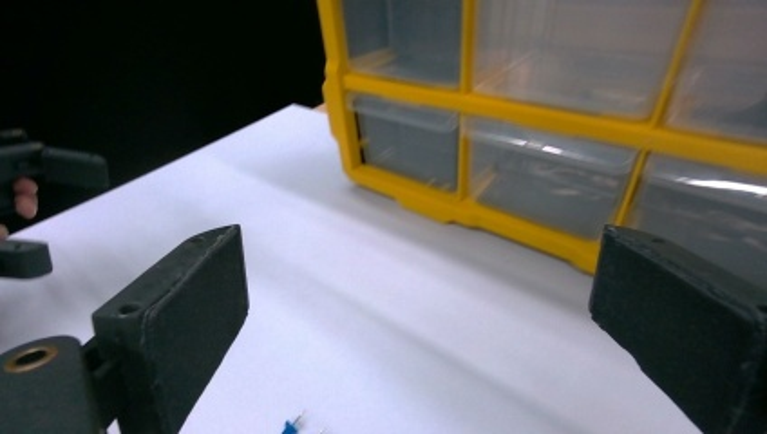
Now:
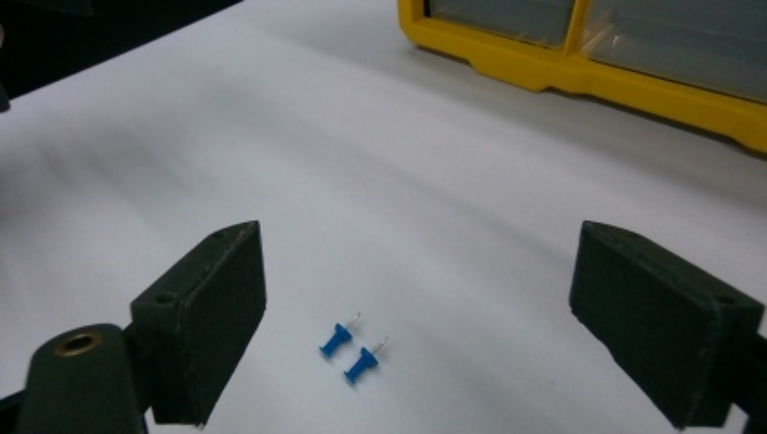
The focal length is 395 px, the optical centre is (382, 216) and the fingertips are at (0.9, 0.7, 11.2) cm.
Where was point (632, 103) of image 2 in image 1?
[508, 235]
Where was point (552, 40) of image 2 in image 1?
[451, 187]
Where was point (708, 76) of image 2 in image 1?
[551, 219]
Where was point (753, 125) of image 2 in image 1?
[579, 254]
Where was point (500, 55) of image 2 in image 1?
[416, 197]
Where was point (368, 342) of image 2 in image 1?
out of view
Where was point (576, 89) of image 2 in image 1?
[471, 223]
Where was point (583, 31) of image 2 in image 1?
[471, 183]
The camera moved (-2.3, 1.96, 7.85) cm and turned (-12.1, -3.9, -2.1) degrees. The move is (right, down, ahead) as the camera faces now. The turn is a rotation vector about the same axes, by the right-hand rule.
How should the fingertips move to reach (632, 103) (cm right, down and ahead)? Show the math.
In image 1: (508, 235)
Lens distortion: small
With the camera's turn undone = (508, 235) rotated by (12.1, 3.9, 2.1) degrees = (541, 156)
Shift in x = 541 − 632 = -91 px
Pixels from centre = 541 − 382 = 159 px
Depth = (focal length × move right − pixels from centre × move ahead) ÷ shift = (395 × (-2.3) − 159 × 7.85) ÷ (-91) = (-908.5 − 1248.15) ÷ (-91) = -2156.65 ÷ (-91) = 23.7 cm
Right of the camera ≈ 15.2 cm
Down from the camera ≈ -6.9 cm
Offset = (right, down, depth) − fingertips = (15.2, -6.9, 23.7) − (0.9, 0.7, 11.2) = (14.3, -7.6, 12.5) cm
Would the fingertips close on that exact spot? no
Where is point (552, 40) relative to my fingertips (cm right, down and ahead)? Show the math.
In image 1: (451, 187)
Lens distortion: small
With the camera's turn undone = (451, 187) rotated by (12.1, 3.9, 2.1) degrees = (485, 103)
Shift in x = 485 − 552 = -67 px
Pixels from centre = 485 − 382 = 103 px
Depth = (focal length × move right − pixels from centre × move ahead) ÷ shift = (395 × (-2.3) − 103 × 7.85) ÷ (-67) = (-908.5 − 808.55) ÷ (-67) = -1717.05 ÷ (-67) = 25.6 cm
Right of the camera ≈ 11.2 cm
Down from the camera ≈ -11.6 cm
Offset = (right, down, depth) − fingertips = (11.2, -11.6, 25.6) − (0.9, 0.7, 11.2) = (10.3, -12.3, 14.4) cm
Would the fingertips close on that exact spot? no
